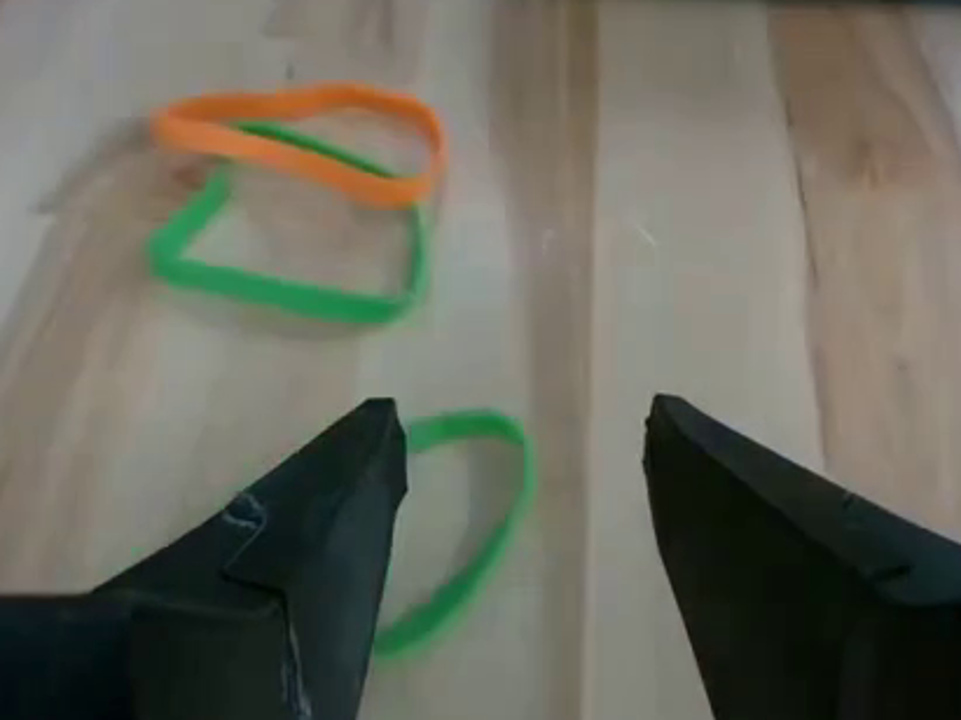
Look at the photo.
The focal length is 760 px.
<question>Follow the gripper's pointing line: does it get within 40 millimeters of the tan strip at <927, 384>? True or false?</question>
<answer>False.</answer>
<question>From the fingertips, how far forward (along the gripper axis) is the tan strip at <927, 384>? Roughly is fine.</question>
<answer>Approximately 37 millimeters.</answer>
